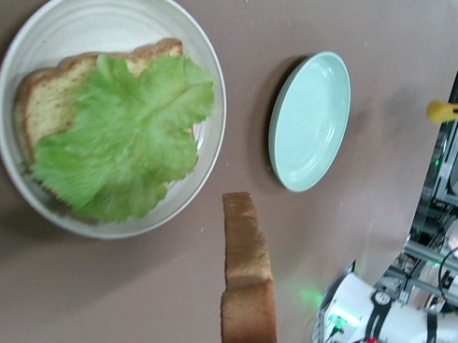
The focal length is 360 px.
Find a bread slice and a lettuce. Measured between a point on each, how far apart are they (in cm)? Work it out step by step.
Bread slice: at (45, 100), depth ≈ 24.3 cm
Lettuce: at (128, 145), depth ≈ 29.3 cm
Difference across the image ≈ 4.2 cm
Depth difference = 29.3 - 24.3 = 5.0 cm
Distance = √(difference across the image² + depth difference²) = √(4.2² + 5.0²) = 6.5 cm
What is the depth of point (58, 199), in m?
0.28
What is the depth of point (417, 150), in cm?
123.5
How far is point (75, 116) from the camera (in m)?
0.26
